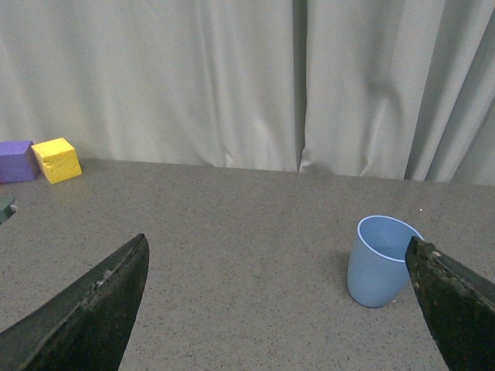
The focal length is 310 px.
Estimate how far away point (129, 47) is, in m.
0.561
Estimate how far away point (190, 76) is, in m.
0.587
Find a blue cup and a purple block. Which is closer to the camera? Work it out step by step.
Blue cup: at (379, 261), depth: about 33.5 cm
Purple block: at (16, 161), depth: about 58.8 cm
Compare the depths: 33.5 < 58.8
Answer: blue cup
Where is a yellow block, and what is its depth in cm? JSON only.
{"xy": [56, 160], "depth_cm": 59.5}
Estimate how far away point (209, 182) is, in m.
0.646
